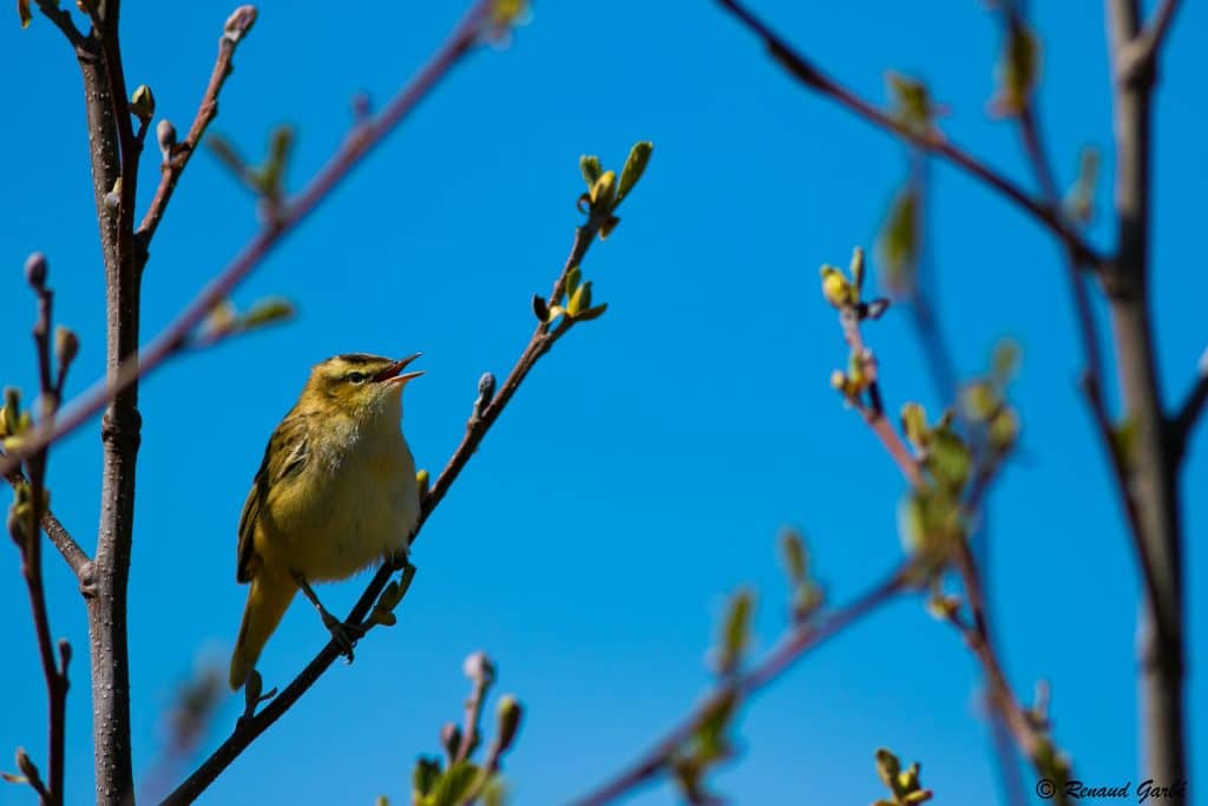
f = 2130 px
Question: Hey, how wide's the bird at pixel (x=326, y=498)?
1) 18.2 cm
2) 4.7 cm
3) 9.2 cm
Answer: 2

Question: Depth to the bird at pixel (x=326, y=498), please.
1) 133.5 cm
2) 89.1 cm
3) 59.5 cm
Answer: 3

